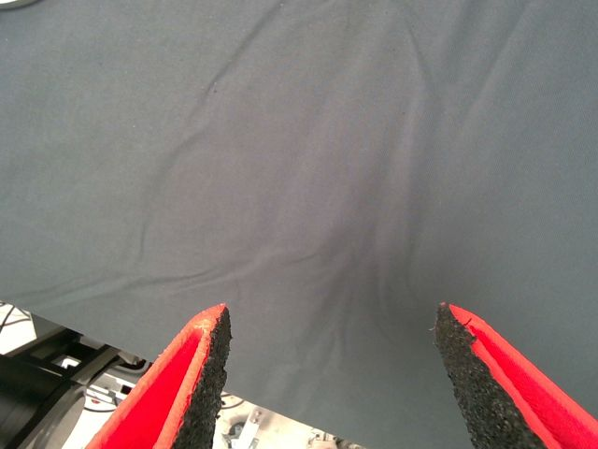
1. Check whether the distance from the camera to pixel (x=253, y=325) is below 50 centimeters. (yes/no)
yes
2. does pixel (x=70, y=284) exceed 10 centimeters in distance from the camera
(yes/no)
yes
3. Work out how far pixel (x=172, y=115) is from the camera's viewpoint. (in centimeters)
24.1 centimeters
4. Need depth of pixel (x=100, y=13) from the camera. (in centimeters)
22.4 centimeters
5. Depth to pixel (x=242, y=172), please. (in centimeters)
25.1 centimeters
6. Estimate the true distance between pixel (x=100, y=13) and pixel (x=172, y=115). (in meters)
0.074 meters
